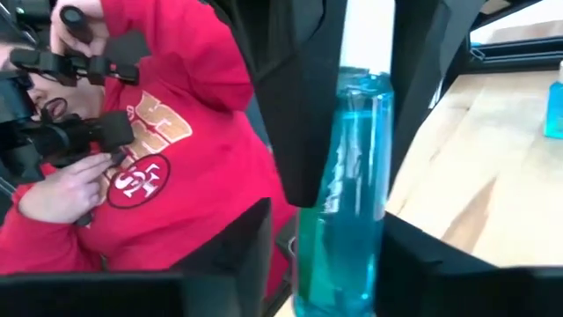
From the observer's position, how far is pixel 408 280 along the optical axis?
0.064 metres

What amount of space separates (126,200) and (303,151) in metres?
0.382

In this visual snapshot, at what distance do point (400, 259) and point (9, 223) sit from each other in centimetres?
43.5

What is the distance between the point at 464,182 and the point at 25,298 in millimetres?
391

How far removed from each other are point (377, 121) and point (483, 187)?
0.334m

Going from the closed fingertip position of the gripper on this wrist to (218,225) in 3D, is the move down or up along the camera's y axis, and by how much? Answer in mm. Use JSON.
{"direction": "down", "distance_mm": 78}

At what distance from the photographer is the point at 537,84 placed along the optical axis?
42.0cm

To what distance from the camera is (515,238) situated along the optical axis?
0.267 m

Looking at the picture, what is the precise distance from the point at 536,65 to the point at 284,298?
0.511m

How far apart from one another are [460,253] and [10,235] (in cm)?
44.9

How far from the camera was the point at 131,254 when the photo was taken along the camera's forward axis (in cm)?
37.6

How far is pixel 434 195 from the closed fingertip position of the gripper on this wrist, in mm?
288

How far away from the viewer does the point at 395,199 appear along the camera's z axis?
36.2 centimetres

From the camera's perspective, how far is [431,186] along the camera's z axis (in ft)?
1.162

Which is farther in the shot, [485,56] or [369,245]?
[485,56]

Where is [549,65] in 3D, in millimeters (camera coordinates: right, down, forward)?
(401, -141, 430)

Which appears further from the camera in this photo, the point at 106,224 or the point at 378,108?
the point at 106,224

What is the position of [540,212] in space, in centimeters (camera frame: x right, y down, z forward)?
(24.9, 5.4, 27.6)

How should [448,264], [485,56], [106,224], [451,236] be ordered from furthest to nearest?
[485,56] > [106,224] > [451,236] > [448,264]

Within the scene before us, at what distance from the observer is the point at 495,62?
0.477m

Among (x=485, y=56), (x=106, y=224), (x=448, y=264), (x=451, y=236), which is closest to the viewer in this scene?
(x=448, y=264)

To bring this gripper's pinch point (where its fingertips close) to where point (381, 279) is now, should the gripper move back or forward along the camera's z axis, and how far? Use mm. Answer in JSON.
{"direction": "back", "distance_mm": 33}

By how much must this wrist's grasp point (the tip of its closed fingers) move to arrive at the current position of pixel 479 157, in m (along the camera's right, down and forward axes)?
(0.234, -0.019, 0.248)

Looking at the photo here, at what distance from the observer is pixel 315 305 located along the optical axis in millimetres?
75

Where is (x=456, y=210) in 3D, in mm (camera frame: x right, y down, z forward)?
(189, 59, 314)

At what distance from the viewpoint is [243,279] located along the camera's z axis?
63 mm

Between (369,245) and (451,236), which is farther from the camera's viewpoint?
(451,236)
